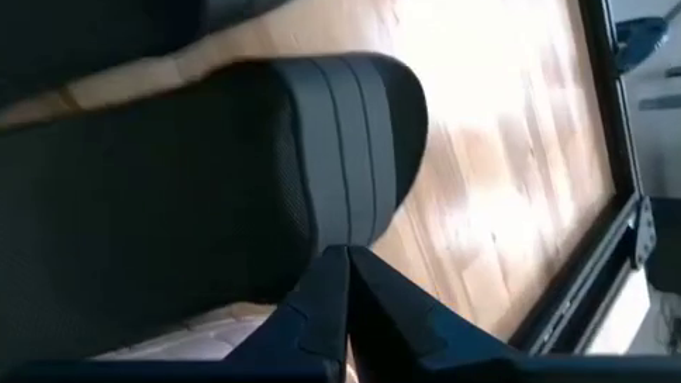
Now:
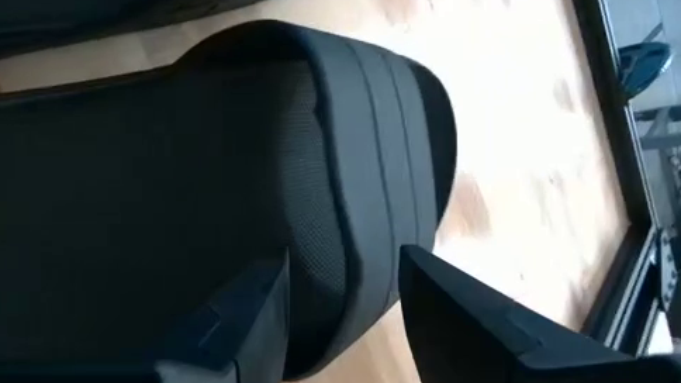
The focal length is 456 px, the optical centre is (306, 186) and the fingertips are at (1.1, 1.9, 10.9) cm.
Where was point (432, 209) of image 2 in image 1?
[392, 191]
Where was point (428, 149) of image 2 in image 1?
[391, 140]
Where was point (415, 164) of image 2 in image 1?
[376, 156]
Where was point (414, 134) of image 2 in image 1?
[377, 131]
